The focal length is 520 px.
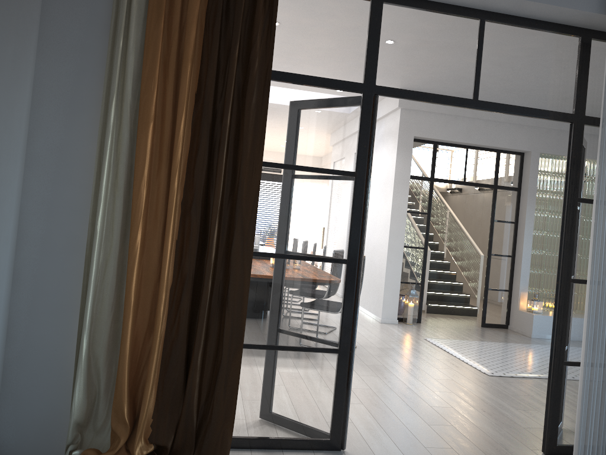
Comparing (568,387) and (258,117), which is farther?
(568,387)

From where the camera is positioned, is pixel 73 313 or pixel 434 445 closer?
pixel 73 313

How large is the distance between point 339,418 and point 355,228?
43.5 inches

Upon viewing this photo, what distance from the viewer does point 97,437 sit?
257cm

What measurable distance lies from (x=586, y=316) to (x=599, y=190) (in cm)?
74

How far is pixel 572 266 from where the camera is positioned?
10.9 feet

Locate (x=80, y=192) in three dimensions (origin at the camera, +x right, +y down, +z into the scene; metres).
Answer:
(-1.11, -0.10, 2.61)

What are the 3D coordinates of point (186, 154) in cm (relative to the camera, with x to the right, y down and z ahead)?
(-58, -30, 264)

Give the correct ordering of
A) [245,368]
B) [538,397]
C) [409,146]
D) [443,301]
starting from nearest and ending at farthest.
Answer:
[245,368]
[538,397]
[409,146]
[443,301]

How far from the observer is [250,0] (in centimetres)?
268

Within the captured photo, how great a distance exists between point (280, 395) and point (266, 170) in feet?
4.22

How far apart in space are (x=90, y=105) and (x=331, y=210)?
4.60ft

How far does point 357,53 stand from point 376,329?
181 inches

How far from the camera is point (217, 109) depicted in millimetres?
2671

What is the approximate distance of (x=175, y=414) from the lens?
257 cm

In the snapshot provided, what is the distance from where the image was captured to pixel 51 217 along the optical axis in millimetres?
2588

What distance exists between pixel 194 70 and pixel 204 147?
40cm

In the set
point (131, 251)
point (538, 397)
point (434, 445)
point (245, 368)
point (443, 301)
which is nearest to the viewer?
point (131, 251)

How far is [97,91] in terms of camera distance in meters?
2.63

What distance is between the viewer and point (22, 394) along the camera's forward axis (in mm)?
2562

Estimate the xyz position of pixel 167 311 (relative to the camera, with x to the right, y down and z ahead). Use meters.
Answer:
(-0.67, 0.49, 2.60)

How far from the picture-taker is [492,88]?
323cm

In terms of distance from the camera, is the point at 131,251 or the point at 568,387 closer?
the point at 131,251
